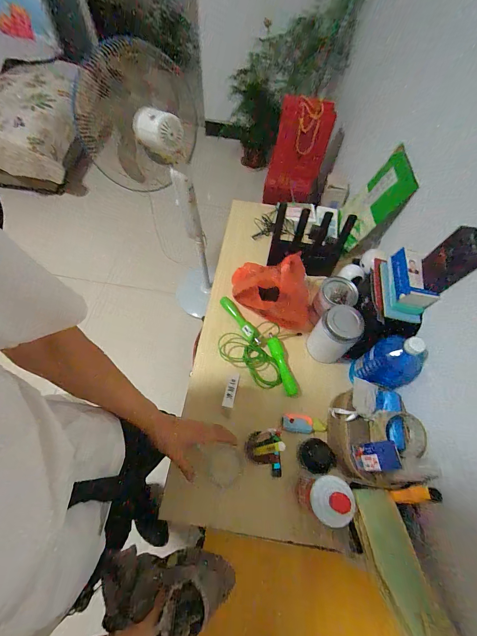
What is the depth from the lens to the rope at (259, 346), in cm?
76.1
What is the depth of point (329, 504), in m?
0.508
